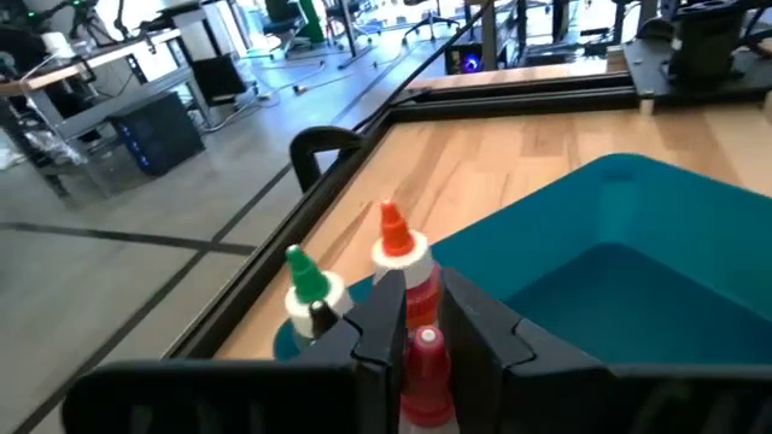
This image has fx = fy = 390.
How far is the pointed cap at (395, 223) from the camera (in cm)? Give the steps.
True span ~ 2.3 cm
Edges: (394, 203), (399, 254)
Apparent span = sqrt((399 - 394)**2 + (254 - 203)**2) = 51 px
Depth = focal length * true span / apparent span = 390 * 2.3 / 51 = 17.6 cm
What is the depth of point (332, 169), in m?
0.446
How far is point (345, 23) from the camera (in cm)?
443.0
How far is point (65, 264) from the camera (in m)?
2.153
